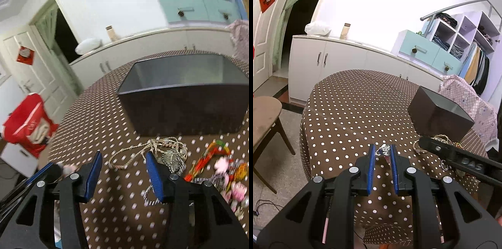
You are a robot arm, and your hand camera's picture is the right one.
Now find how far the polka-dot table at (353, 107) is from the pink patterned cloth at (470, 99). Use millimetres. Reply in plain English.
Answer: ~956mm
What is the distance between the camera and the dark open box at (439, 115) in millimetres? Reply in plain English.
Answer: Roughly 187mm.
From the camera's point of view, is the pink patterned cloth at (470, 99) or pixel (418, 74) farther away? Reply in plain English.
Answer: Pixel (418, 74) is further.
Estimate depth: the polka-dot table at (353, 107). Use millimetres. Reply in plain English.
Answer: 211mm or so.
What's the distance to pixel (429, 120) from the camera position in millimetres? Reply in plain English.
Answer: It's about 195mm away.
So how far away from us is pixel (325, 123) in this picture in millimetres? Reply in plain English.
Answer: Depth: 159mm.
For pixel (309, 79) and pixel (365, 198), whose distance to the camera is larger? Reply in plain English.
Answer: That's pixel (309, 79).
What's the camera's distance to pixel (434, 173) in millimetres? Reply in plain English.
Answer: 152mm from the camera.
